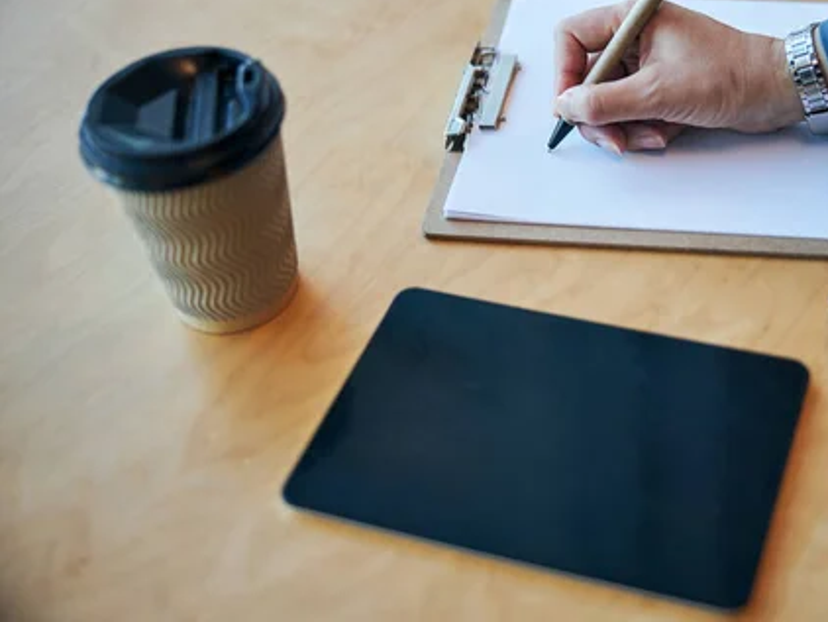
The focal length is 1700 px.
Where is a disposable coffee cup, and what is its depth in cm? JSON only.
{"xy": [201, 179], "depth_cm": 68.0}
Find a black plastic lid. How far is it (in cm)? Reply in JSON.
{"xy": [181, 118], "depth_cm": 69.3}
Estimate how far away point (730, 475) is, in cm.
70.0
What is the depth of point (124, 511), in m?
0.70
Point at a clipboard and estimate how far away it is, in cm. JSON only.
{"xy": [487, 116], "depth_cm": 85.9}
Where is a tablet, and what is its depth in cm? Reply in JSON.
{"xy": [558, 444], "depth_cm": 70.9}
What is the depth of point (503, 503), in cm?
69.0
